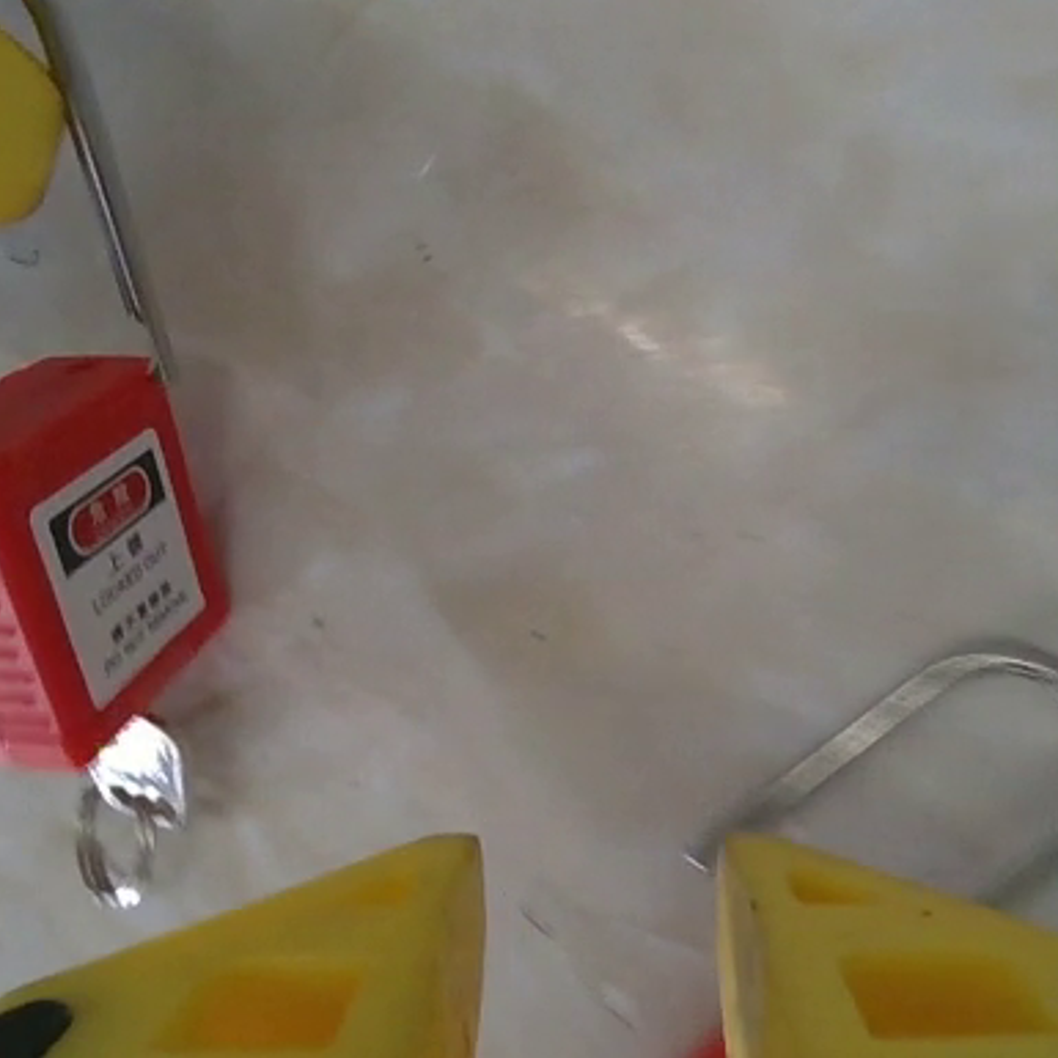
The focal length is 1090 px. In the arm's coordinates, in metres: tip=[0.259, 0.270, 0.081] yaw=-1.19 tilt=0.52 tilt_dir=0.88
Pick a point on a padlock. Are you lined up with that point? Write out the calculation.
Padlock: pixel (34, 523)
Spot straight below the gripper: (715, 731)
Offset right in the image: about -0.076 m
Offset up in the image: about 0.030 m
Image right, in the arm's axes = (cos(yaw), sin(yaw)) = (cos(-1.19), sin(-1.19)) = (0.372, -0.928)
Image up, in the arm's axes = (-sin(yaw), cos(yaw)) = (0.928, 0.372)
Move = offset right * image right + offset up * image up = -0.076 * (0.372, -0.928) + 0.030 * (0.928, 0.372) = (0.000, 0.082) m
Target = tip + move = (0.259, 0.270) + (0.000, 0.082) = (0.259, 0.352) m
Distance to move = sqrt(0.000^2 + 0.082^2) = 0.082 m
Lined up (within 0.02 m)? 0.082 >= 0.02, so no
